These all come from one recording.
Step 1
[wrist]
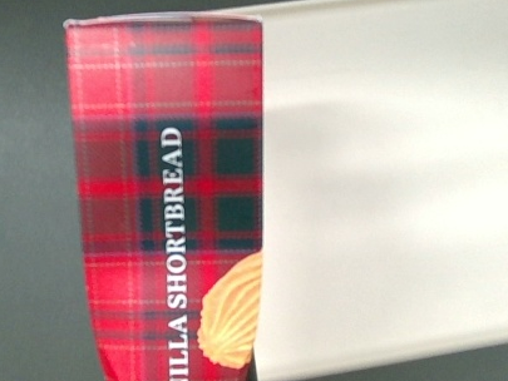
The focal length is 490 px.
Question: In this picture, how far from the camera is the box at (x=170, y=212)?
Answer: Its depth is about 10.2 centimeters.

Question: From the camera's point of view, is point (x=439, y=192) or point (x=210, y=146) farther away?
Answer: Point (x=439, y=192), by depth.

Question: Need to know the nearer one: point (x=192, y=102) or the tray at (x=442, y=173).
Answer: Closer: point (x=192, y=102)

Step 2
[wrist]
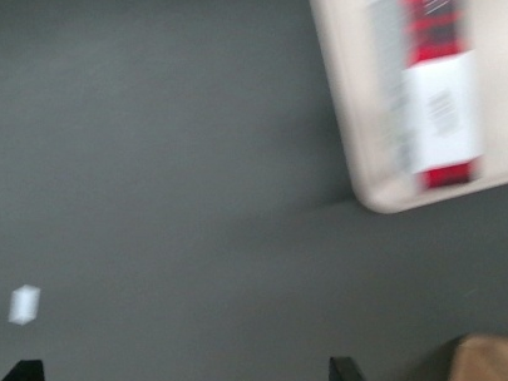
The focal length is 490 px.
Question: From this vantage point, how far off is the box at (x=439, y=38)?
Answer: Roughly 33.5 centimeters from the viewpoint.

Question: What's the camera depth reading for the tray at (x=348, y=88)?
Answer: Depth: 43.3 centimeters.

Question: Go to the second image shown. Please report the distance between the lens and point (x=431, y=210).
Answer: Somewhere near 46.5 centimeters.

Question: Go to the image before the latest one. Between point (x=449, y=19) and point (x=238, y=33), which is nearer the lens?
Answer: That's point (x=238, y=33).

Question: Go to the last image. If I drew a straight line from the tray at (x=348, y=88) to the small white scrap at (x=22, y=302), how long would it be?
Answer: The distance is about 37.7 centimeters.

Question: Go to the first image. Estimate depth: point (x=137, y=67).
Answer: 9.3 centimeters from the camera.

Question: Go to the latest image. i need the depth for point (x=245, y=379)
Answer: The camera is 50.1 centimeters from point (x=245, y=379).

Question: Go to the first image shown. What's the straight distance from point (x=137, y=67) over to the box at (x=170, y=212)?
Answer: About 3.0 centimeters, straight-line.

